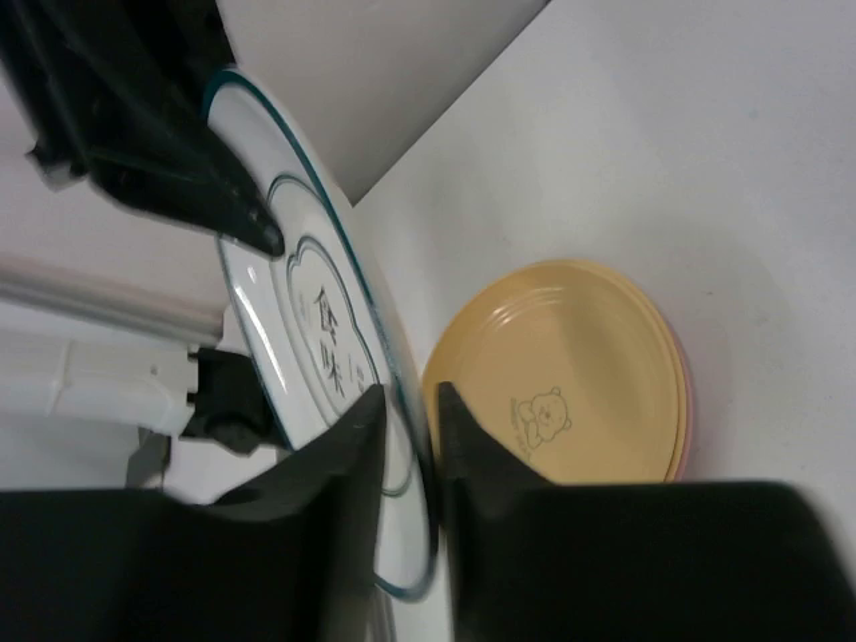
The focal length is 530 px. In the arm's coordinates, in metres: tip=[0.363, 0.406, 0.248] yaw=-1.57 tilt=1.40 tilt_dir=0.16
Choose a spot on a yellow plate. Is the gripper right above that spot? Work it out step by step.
Yellow plate: at (559, 357)
Going straight down, the gripper lands at: (666, 477)
Offset right in the picture ≈ -0.060 m
Offset up in the picture ≈ 0.087 m
Picture right, in the arm's axes = (cos(yaw), sin(yaw)) = (cos(-1.57), sin(-1.57)) = (0.001, -1.000)
Picture up, in the arm's axes = (-sin(yaw), cos(yaw)) = (1.000, 0.001)
Move = offset right · picture right + offset up · picture up = -0.060 · (0.001, -1.000) + 0.087 · (1.000, 0.001) = (0.087, 0.060) m
New position = tip + move = (0.363, 0.406) + (0.087, 0.060) = (0.450, 0.466) m
Distance to move = √(0.087² + 0.060²) = 0.106 m
Lined up (within 0.02 m)? 0.106 ≥ 0.02, so no
